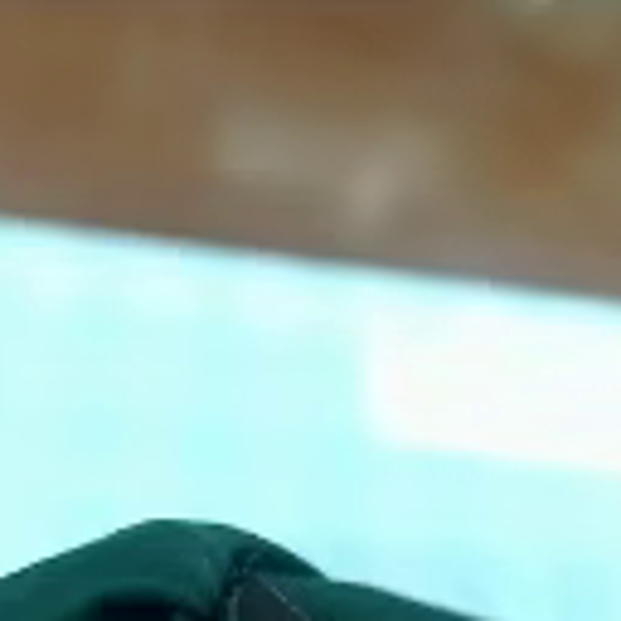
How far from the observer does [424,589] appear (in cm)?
68.6

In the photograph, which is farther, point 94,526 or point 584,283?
point 584,283

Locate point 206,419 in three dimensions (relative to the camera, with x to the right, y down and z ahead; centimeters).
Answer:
(-6.5, 6.8, 72.0)

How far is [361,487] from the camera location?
0.720m

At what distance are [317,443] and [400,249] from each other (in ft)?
0.521

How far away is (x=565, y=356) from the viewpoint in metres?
0.828

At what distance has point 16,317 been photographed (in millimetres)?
729

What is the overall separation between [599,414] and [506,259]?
0.405 feet

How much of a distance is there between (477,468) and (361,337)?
0.118m

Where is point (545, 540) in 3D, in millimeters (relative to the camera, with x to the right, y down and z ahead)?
(147, 144, 731)

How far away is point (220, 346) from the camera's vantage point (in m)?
0.757

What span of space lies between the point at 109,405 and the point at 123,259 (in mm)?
117

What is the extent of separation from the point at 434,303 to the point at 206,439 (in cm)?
20.7

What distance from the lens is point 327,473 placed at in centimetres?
72.0

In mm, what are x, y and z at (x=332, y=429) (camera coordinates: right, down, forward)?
(14, 75, 740)

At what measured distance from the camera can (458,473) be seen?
74.5cm

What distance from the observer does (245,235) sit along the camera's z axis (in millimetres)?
794

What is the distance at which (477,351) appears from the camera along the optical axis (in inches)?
31.90

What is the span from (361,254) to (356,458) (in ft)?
0.509
